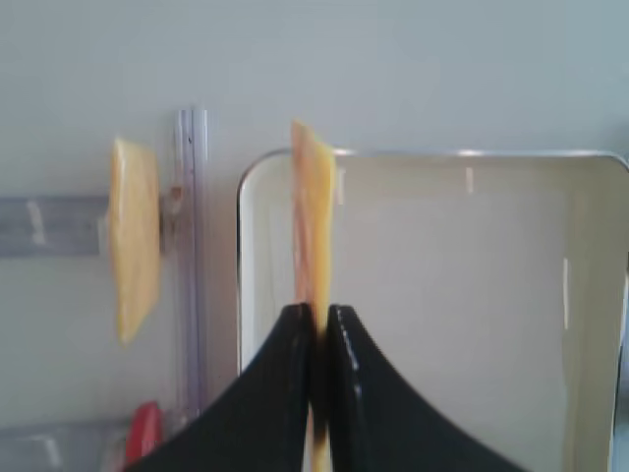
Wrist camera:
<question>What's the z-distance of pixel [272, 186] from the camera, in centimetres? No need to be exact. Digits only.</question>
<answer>29</answer>
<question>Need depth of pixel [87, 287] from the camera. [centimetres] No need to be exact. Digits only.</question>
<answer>28</answer>
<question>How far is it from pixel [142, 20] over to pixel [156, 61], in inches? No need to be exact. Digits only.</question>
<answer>1</answer>
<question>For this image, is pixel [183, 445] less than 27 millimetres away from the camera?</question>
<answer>nope</answer>
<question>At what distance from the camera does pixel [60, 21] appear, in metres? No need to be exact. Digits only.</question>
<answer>0.26</answer>
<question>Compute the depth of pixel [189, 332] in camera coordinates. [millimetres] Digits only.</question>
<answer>294</answer>
